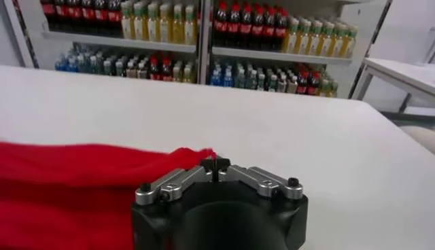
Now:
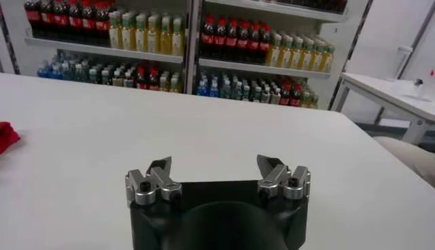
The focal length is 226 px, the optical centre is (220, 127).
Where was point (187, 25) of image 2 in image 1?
[200, 12]
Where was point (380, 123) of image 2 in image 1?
[405, 112]
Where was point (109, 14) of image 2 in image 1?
[121, 4]
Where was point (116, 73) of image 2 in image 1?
[130, 64]
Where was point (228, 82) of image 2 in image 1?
[242, 71]
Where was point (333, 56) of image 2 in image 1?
[355, 40]
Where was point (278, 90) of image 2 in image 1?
[295, 78]
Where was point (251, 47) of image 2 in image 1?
[266, 34]
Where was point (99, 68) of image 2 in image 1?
[113, 59]
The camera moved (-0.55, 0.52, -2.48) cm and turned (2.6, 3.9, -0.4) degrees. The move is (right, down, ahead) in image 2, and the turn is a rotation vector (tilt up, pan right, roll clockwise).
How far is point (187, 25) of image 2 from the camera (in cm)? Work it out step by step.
In image 1: (200, 12)
Lens distortion: small
Without the rotation = (200, 12) rotated by (-2.6, -3.9, 0.4) degrees = (186, 24)
Shift in x = 186 - 187 = -1 px, too small to triangulate
Depth ≈ 121.9 cm
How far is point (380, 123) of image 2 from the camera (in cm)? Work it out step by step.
In image 1: (405, 112)
Lens distortion: small
Without the rotation = (405, 112) rotated by (-2.6, -3.9, 0.4) degrees = (380, 124)
Shift in y = 124 - 123 = 1 px, too small to triangulate
Depth ≈ 249.8 cm
